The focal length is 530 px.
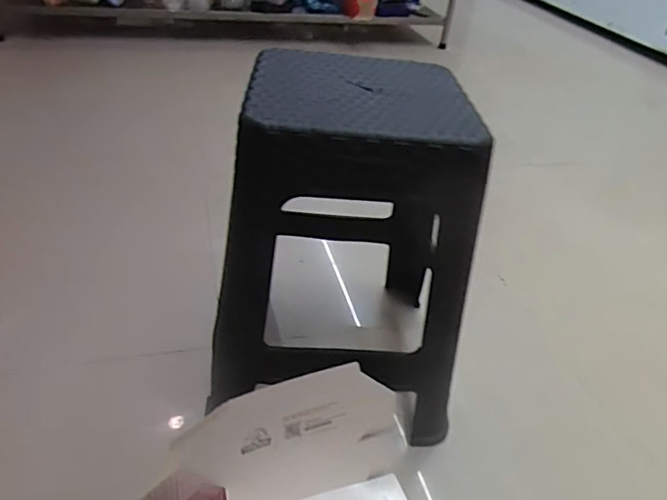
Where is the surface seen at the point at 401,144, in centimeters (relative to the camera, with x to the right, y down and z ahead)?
(7.2, -11.2, 56.1)

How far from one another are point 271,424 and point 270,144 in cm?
32.4

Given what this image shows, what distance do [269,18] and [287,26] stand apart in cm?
9.0

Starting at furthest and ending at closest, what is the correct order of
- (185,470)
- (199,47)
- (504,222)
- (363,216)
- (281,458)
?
(199,47), (504,222), (363,216), (281,458), (185,470)

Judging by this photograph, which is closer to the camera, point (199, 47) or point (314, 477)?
point (314, 477)

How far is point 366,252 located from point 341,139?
1.640 feet

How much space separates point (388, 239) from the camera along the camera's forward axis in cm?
101.1

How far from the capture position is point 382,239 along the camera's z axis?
1011 millimetres

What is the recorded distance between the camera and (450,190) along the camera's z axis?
59.7 centimetres

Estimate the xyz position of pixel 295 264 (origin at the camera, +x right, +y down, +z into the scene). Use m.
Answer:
(-0.079, 0.031, 1.098)

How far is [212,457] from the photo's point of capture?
0.592m

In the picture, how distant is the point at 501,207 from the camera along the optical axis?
69.35 inches

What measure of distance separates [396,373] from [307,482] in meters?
0.180

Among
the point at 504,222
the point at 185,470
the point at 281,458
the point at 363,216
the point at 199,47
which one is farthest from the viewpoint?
the point at 199,47

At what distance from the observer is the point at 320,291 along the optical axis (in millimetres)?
1086

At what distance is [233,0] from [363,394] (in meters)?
2.191

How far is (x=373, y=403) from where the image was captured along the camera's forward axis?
695mm

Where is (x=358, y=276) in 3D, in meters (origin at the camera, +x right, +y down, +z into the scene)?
(0.051, 0.055, 1.094)

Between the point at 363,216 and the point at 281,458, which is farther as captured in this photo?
the point at 363,216

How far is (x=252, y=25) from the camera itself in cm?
246.1

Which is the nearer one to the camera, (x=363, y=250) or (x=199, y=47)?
(x=363, y=250)

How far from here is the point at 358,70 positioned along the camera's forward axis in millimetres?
719

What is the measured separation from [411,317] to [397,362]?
0.307 metres
